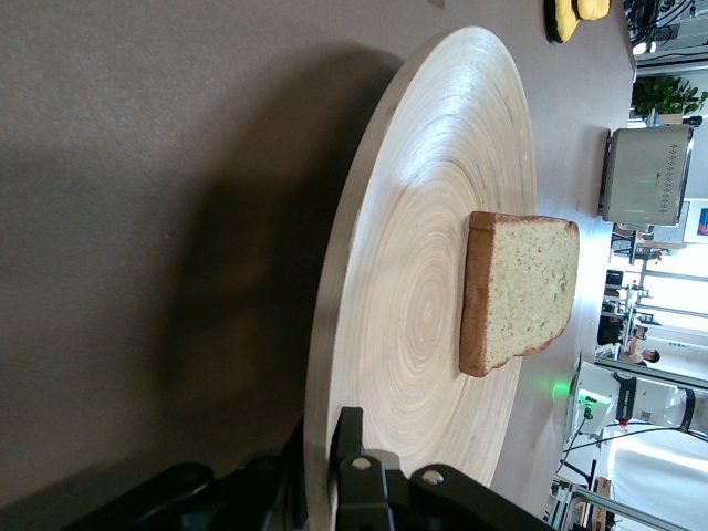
<question>Less than 7.6 centimetres from the camera: is that where the spot at pixel (196, 305) is? Yes or no?</question>
<answer>No</answer>
<question>What's the distance to the spot at pixel (449, 141) from the camera position? A rough figure will do. Spell it out.</question>
<answer>Twenty-three centimetres</answer>
<question>Point to a slice. Not visible? Then just say 'n/a'.</question>
<answer>(519, 291)</answer>
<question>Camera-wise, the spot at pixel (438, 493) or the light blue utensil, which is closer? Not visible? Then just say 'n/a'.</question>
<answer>n/a</answer>
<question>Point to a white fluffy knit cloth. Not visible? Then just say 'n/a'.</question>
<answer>n/a</answer>
